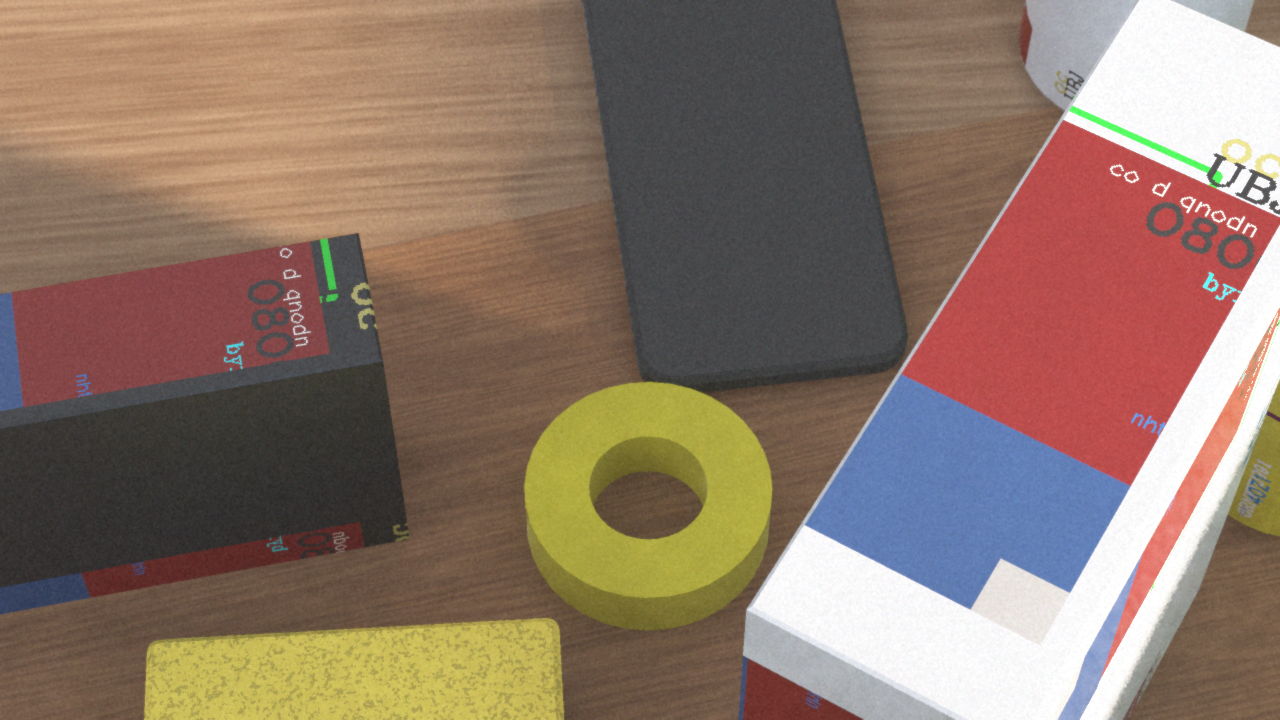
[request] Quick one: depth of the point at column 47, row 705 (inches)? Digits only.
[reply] 27.9
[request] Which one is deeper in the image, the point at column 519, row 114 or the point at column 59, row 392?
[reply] point at column 519, row 114
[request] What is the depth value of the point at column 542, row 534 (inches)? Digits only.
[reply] 28.1
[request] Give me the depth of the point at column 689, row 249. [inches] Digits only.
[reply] 30.6
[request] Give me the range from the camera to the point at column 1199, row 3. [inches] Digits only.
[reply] 29.8
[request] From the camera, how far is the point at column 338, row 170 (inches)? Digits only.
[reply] 31.6
